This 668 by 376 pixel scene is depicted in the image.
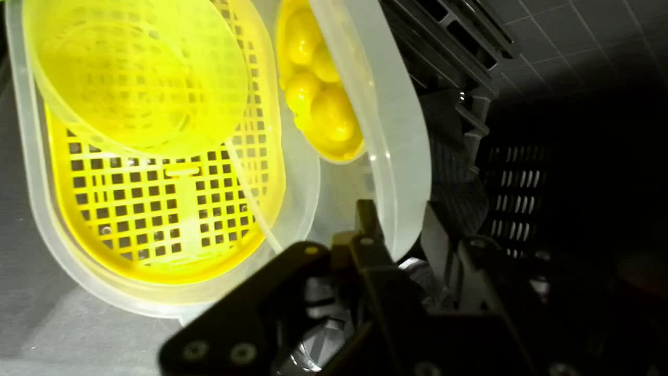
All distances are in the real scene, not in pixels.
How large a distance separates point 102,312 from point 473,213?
355mm

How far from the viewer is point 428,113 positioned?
1.316 feet

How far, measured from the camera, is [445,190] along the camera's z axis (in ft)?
1.376

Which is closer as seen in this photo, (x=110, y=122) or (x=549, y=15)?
(x=110, y=122)

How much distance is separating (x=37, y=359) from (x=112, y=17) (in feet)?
0.741

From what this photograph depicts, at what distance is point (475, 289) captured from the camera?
0.377 ft

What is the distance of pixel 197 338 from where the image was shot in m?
0.084

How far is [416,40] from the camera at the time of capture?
1.491 ft

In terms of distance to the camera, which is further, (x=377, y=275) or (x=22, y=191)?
(x=22, y=191)

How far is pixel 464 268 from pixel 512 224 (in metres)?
0.484

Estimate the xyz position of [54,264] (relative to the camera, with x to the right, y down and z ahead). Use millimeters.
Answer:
(-186, 51, 255)

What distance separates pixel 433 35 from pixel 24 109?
40.5 centimetres

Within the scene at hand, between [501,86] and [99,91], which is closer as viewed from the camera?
[99,91]

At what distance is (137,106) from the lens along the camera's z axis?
25.0 cm

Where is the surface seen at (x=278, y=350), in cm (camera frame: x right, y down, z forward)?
(-1.5, 4.3, 10.1)

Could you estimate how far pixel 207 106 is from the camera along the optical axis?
0.263 meters

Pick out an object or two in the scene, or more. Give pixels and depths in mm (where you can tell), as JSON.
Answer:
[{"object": "clear lid", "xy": [404, 130]}, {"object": "clear container", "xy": [55, 224]}, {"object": "yellow perforated basket", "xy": [190, 219], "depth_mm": 276}, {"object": "yellow insert", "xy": [329, 112]}, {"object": "translucent yellow dish", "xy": [141, 94], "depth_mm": 251}]

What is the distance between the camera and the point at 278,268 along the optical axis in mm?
110
